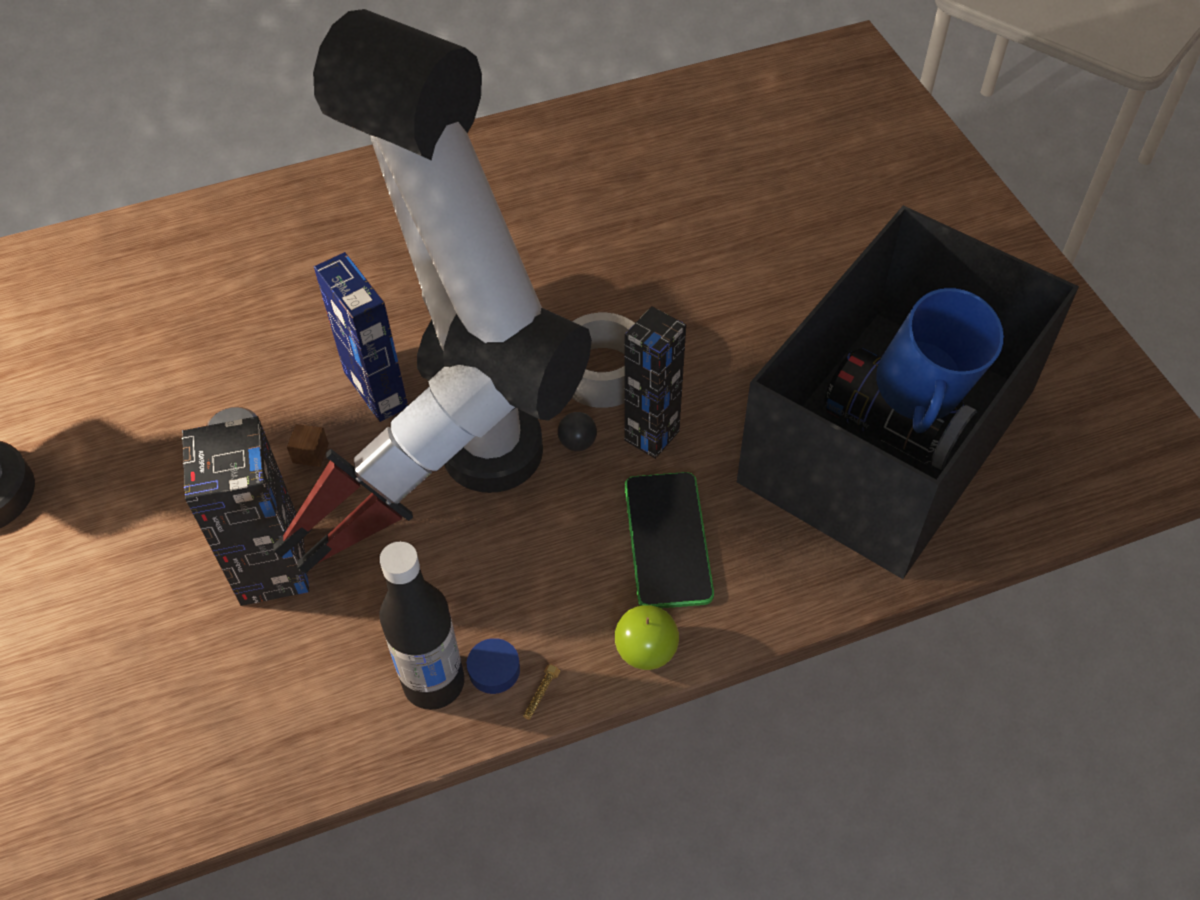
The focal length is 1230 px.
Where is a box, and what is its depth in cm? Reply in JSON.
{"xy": [242, 508], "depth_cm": 110.8}
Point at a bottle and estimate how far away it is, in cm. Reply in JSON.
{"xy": [419, 631], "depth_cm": 105.1}
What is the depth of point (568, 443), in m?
1.317
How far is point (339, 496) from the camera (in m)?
1.027
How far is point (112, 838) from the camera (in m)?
1.102
